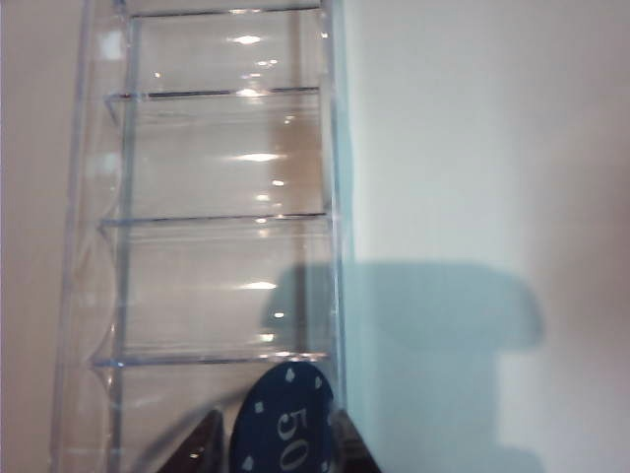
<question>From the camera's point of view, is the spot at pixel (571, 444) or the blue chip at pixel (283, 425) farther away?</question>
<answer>the spot at pixel (571, 444)</answer>
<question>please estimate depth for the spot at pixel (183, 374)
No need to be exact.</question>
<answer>approx. 14 centimetres</answer>
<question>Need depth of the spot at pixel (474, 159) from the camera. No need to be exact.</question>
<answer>approx. 15 centimetres</answer>
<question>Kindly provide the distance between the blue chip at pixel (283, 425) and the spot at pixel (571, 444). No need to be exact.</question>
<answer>approx. 9 centimetres</answer>
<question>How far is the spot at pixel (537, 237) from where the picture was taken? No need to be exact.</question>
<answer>approx. 14 centimetres</answer>
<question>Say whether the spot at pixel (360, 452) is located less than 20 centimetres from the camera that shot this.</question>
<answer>yes</answer>
